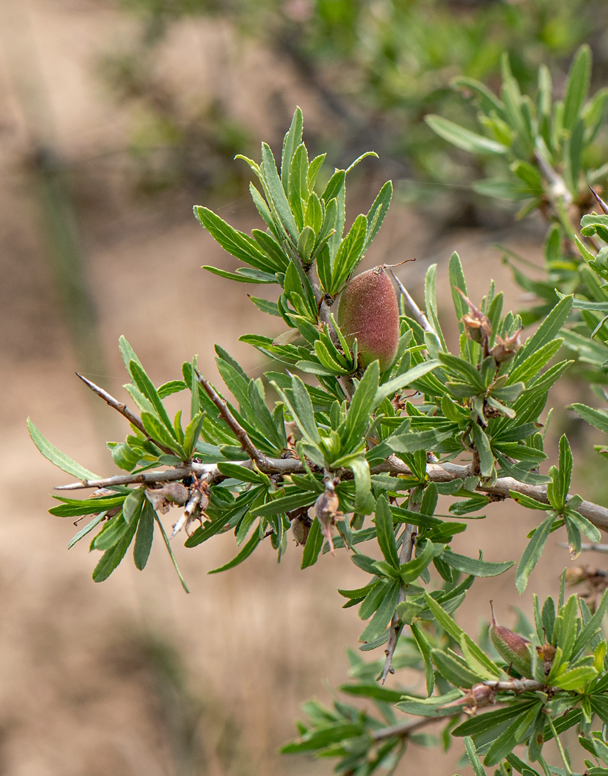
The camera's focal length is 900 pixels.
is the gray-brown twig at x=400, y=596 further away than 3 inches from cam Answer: yes
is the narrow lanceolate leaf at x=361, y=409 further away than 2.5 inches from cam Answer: yes
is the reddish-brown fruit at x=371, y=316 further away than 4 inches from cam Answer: yes
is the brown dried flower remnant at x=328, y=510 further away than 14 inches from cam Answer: no
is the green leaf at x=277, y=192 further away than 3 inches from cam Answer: yes
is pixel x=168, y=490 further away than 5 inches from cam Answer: yes
